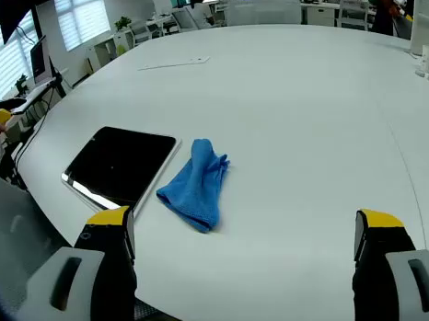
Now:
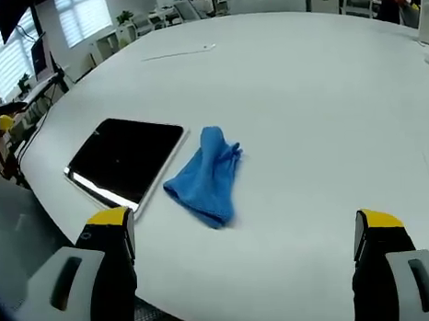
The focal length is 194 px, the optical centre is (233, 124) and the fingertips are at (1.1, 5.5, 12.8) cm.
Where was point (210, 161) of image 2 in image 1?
[200, 171]
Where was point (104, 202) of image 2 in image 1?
[100, 207]
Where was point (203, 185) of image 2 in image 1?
[193, 192]
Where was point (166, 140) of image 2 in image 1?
[159, 149]
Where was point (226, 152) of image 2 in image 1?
[215, 163]
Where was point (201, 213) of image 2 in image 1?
[190, 219]
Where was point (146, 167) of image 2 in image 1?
[141, 175]
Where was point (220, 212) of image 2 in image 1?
[208, 218]
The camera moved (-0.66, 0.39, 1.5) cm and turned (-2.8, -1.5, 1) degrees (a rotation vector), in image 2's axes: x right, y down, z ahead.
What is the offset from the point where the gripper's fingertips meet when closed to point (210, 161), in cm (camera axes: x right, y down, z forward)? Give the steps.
Same point in image 1: (200, 171)
Lens distortion: small
With the camera's turn undone = (200, 171) rotated by (2.8, 1.5, -1) degrees = (206, 161)
Shift in x = 206 - 210 = -4 px, too small to triangulate
Depth ≈ 21.5 cm
Right of the camera = (x - centre x) · depth / focal length = (210 - 233) · 21.5 / 194 = -2.5 cm
Down from the camera = (y - centre y) · depth / focal length = (161 - 124) · 21.5 / 194 = 4.1 cm
Offset = (right, down, depth) - fingertips = (-2.5, 4.1, 21.5) - (1.1, 5.5, 12.8) = (-3.6, -1.4, 8.7) cm
Between the fingers? no
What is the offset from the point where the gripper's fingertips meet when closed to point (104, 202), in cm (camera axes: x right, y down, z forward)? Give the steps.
Same point in image 1: (100, 207)
Lens distortion: too large to triangulate
Depth ≈ 19.9 cm
Right of the camera ≈ -17.0 cm
Down from the camera ≈ 10.3 cm
Offset = (right, down, depth) - fingertips = (-17.0, 10.3, 19.9) - (1.1, 5.5, 12.8) = (-18.1, 4.8, 7.1) cm
Between the fingers? no
